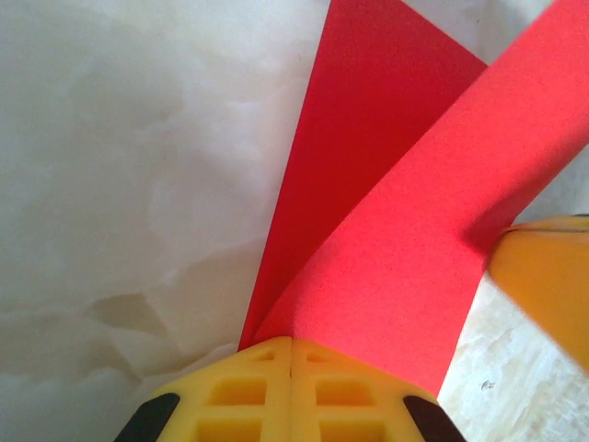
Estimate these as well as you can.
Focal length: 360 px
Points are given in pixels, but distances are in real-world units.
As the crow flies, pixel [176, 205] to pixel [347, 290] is 5.2 centimeters.
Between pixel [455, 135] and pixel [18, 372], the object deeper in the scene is pixel [455, 135].
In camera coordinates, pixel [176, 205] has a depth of 6.7 centimeters.
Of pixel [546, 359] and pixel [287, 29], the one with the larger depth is pixel [546, 359].
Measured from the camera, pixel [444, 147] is 10.1 centimeters away.
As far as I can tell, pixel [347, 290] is 9.8 centimeters from the camera.
